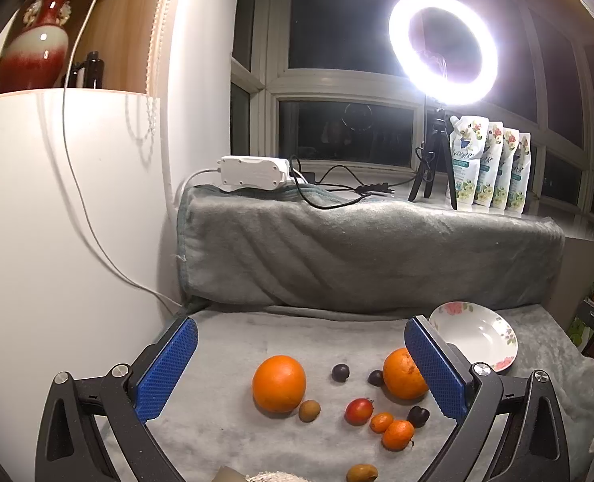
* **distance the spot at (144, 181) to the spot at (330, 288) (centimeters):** 34.2
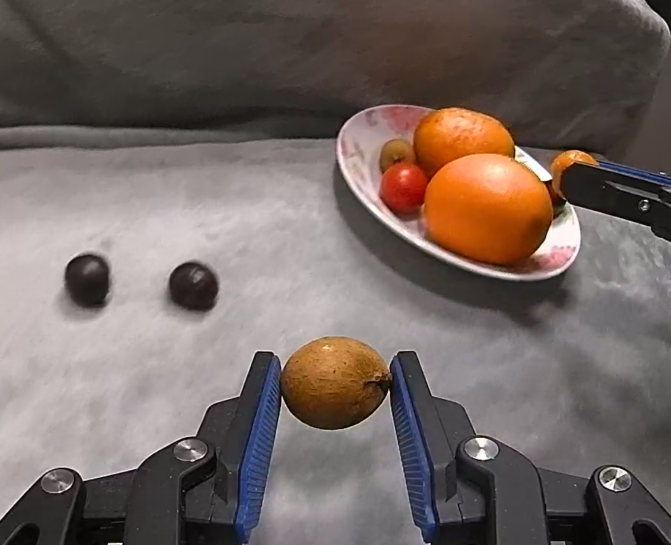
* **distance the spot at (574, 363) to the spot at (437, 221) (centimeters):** 11.8
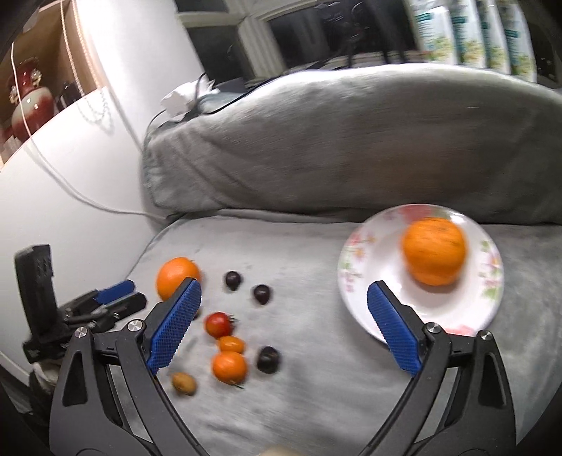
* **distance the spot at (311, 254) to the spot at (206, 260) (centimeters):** 17.4
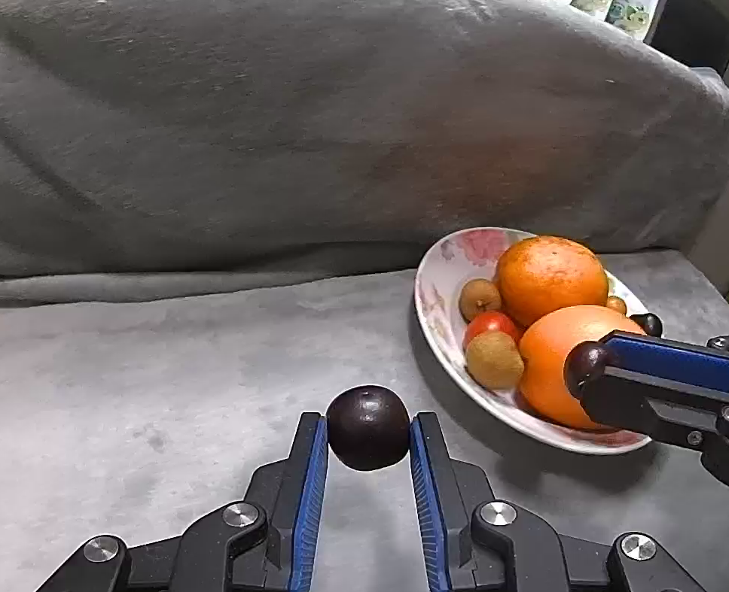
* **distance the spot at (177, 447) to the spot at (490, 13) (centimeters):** 26.2
